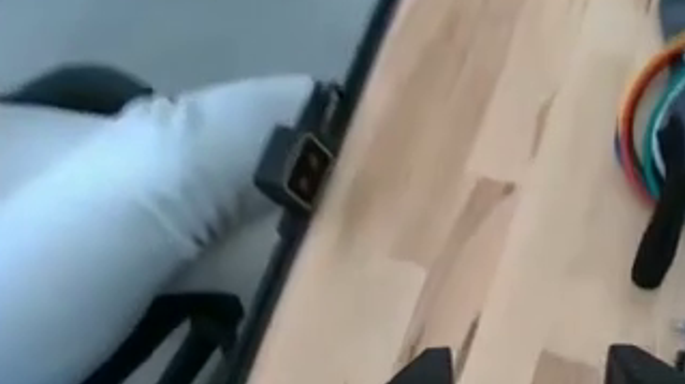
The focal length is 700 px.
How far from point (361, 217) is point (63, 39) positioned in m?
1.540

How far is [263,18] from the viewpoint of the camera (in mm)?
1627

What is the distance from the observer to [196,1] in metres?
1.719

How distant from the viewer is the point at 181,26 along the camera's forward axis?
170.8 centimetres

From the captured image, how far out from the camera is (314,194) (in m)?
0.502

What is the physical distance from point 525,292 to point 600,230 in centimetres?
6.4

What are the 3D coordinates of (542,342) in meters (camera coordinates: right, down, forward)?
(0.126, 0.094, 0.419)

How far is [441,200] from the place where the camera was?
1.579 feet

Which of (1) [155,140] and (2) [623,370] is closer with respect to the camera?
(2) [623,370]

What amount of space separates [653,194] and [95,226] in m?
0.413

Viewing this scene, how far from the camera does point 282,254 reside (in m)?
0.511

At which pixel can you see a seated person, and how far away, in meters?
(11,290), 0.610 meters

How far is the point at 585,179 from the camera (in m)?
0.449

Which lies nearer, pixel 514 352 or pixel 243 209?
pixel 514 352

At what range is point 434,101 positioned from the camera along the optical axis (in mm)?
512

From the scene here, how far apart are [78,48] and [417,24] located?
1.443 meters

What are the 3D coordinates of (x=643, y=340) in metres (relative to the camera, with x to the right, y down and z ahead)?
(0.183, 0.090, 0.397)

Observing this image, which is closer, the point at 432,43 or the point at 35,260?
the point at 432,43
